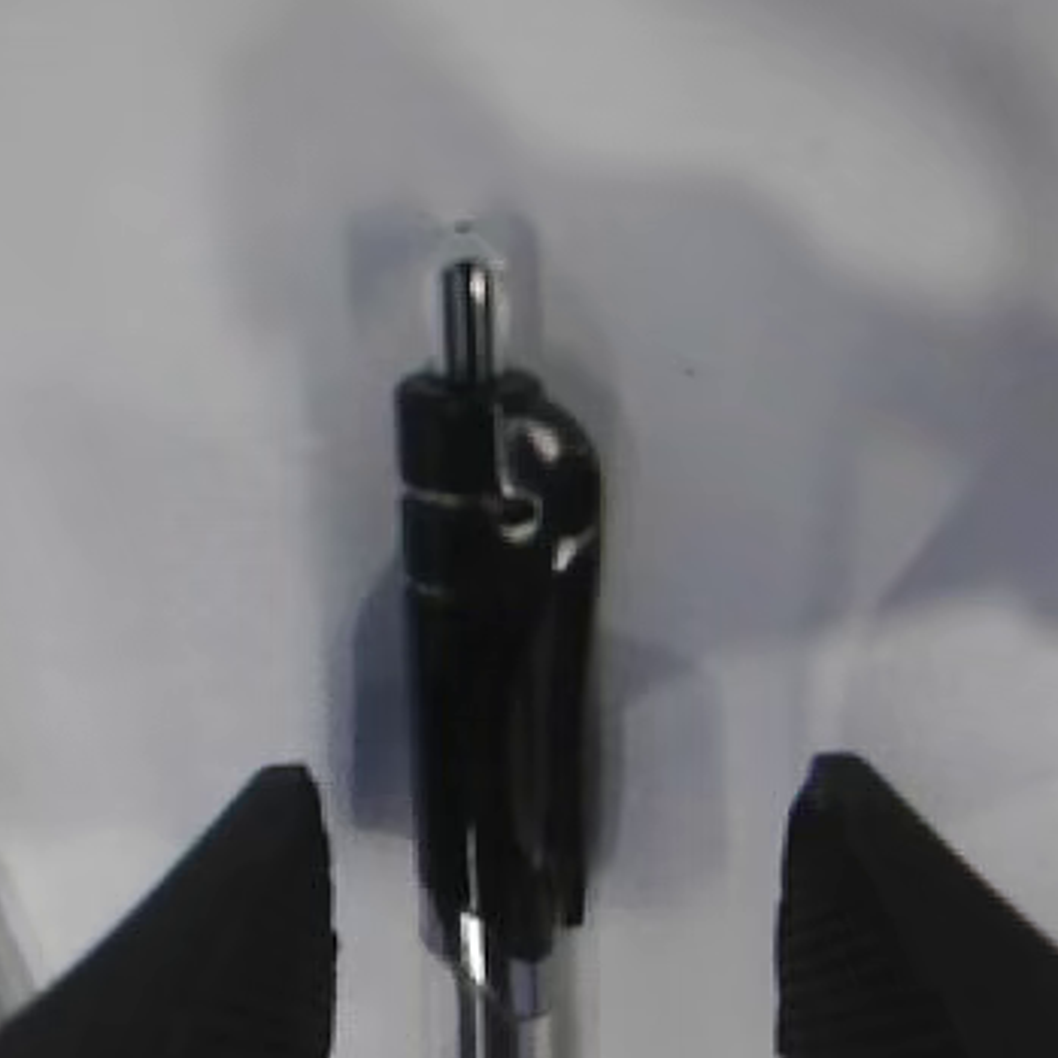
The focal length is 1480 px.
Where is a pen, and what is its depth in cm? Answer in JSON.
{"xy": [495, 459], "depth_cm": 11.2}
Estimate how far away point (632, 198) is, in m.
0.114
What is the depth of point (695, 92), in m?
0.112
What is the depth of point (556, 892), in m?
0.125
